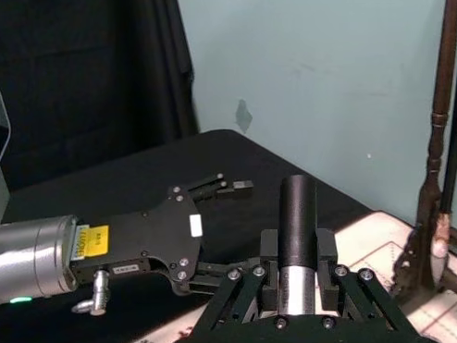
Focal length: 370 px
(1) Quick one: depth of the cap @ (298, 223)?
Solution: 16.1 cm
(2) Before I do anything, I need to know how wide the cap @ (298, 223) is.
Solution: 1.6 cm
